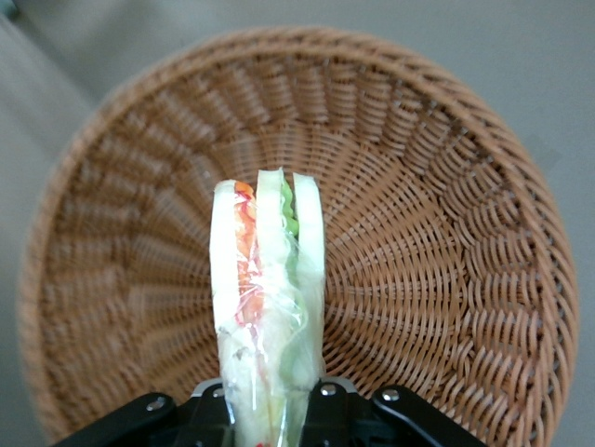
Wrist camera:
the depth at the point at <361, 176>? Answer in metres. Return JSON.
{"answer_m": 0.225}
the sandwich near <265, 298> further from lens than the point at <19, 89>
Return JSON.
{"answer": false}
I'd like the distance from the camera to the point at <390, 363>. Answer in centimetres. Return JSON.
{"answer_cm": 22.2}
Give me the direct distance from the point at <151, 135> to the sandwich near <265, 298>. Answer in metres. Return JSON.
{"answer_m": 0.147}
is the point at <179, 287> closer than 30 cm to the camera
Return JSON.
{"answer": true}
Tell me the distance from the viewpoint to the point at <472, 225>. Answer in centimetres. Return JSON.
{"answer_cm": 20.7}
